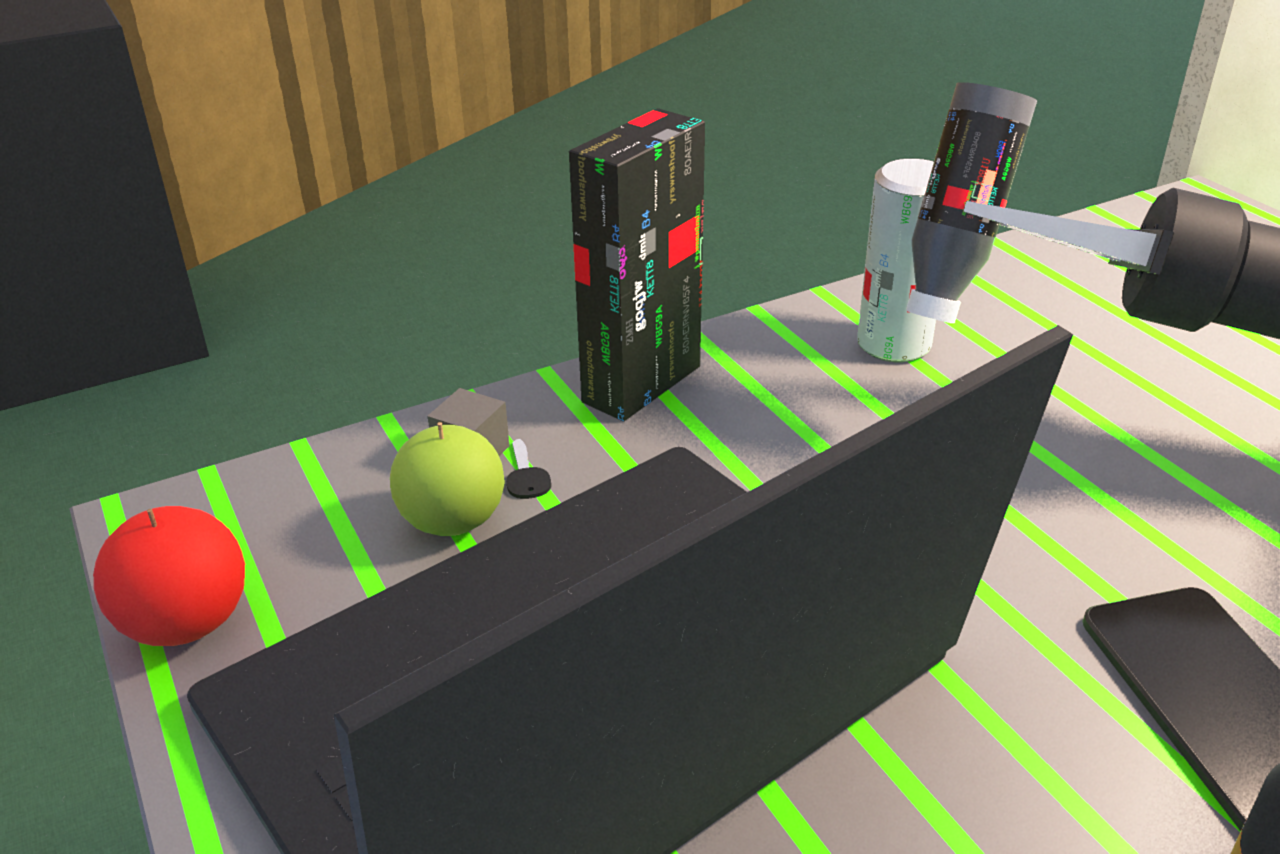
the key at (527, 476) distance to camera: 29.0 inches
the key at (527, 476) ↔ the laptop at (636, 645) distance: 13.9 inches
nearer item, the bottle at (961, 178) vs the spot at pixel (846, 316): The bottle at (961, 178)
depth at the can at (894, 266): 31.3 inches
farthest of the spot at pixel (490, 428) and the laptop at (636, 645): The spot at pixel (490, 428)
measured depth of the spot at pixel (675, 190): 29.0 inches
depth to the spot at pixel (507, 422): 31.0 inches
